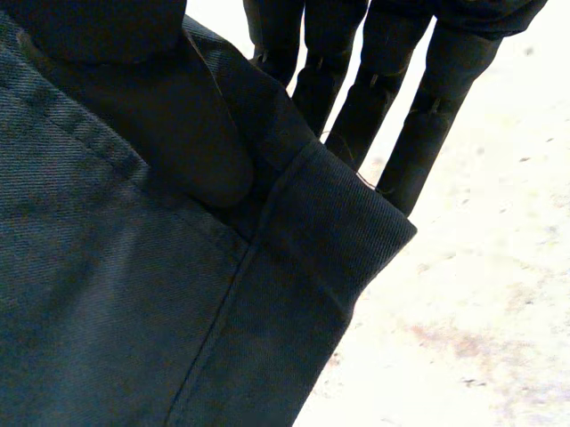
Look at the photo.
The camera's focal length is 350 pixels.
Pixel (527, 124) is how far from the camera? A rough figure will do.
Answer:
49 cm
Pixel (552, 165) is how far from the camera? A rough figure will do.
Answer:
48 cm
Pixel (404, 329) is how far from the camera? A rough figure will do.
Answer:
54 cm
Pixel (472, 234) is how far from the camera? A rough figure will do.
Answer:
51 cm
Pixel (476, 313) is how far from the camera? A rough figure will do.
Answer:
51 cm
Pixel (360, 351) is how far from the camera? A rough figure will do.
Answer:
56 cm
